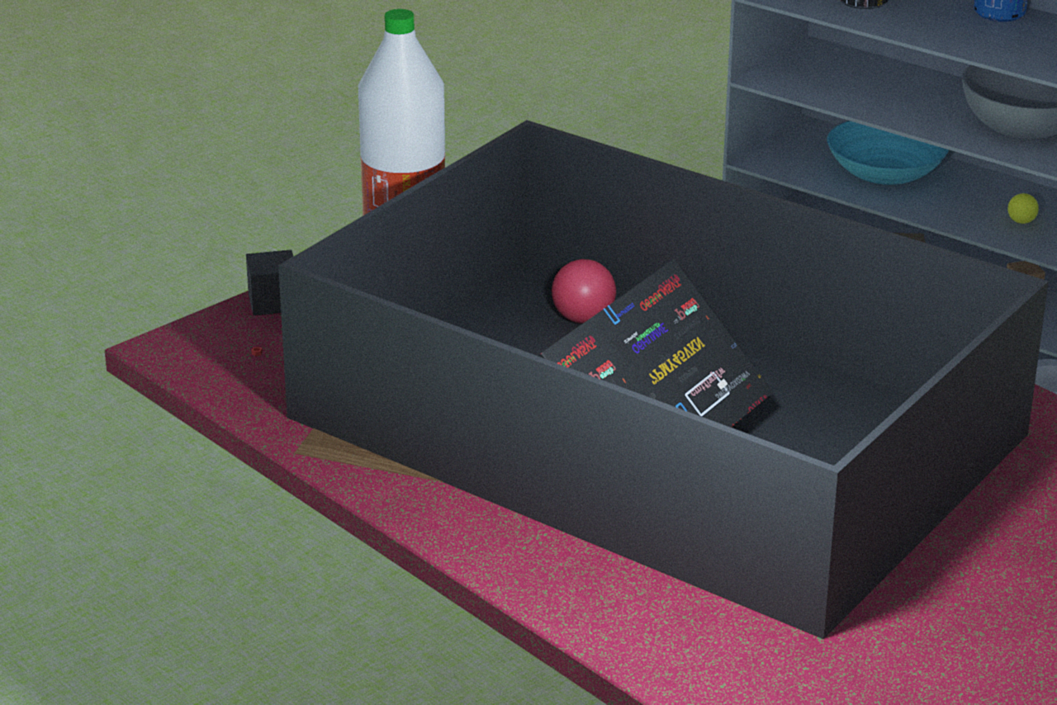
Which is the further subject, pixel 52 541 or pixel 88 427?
pixel 88 427

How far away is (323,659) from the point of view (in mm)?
2949

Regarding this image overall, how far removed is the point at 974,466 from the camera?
2.184m

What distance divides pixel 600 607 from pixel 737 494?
160mm

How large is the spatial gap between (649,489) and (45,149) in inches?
94.88

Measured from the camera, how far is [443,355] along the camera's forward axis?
2.136m

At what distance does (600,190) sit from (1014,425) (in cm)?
50.8

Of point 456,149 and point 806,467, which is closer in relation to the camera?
point 806,467

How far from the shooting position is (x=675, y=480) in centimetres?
202.9

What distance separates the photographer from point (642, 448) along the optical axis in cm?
203.7

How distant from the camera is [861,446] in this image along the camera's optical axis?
76.87 inches

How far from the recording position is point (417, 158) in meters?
2.416

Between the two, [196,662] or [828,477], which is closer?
[828,477]

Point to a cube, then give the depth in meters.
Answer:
[265,281], 2.459 meters

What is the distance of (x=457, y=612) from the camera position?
9.953ft

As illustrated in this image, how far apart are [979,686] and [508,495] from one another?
0.469 meters

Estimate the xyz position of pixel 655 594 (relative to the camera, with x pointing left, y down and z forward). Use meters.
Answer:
(-0.111, 0.212, 2.058)

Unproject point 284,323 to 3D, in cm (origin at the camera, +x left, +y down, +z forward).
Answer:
(23.3, -2.8, 224.8)
